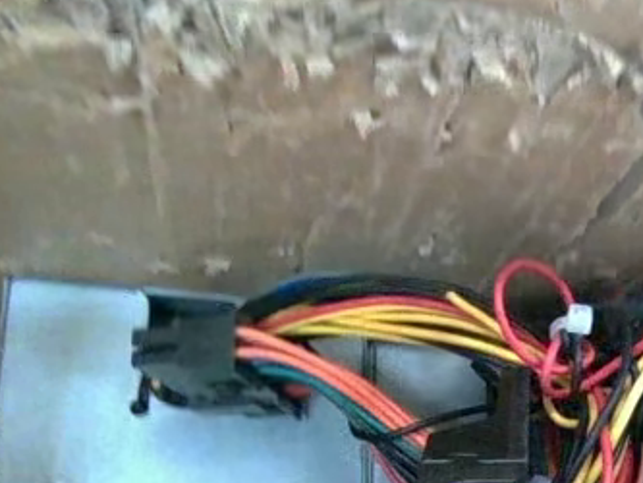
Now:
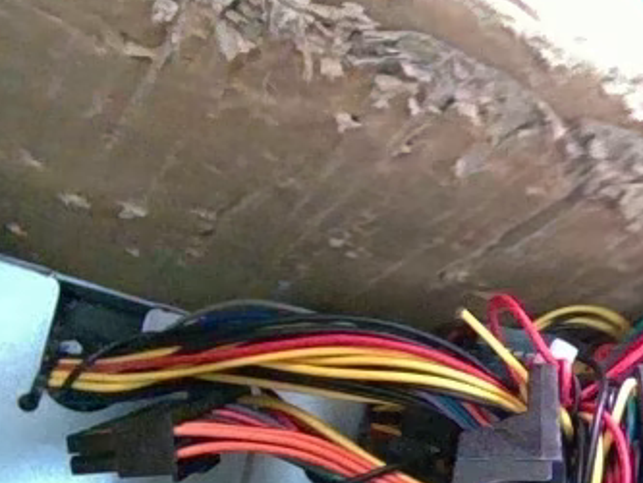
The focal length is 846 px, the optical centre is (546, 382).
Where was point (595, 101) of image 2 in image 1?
out of view
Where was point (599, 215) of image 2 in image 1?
out of view
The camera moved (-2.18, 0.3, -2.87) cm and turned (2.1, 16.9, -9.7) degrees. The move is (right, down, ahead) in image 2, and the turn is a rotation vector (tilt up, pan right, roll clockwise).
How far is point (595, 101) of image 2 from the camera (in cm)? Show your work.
In image 1: out of view, so can't triangulate
Depth ≈ 14.7 cm
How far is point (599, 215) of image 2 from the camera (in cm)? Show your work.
In image 1: out of view, so can't triangulate
Depth ≈ 18.0 cm
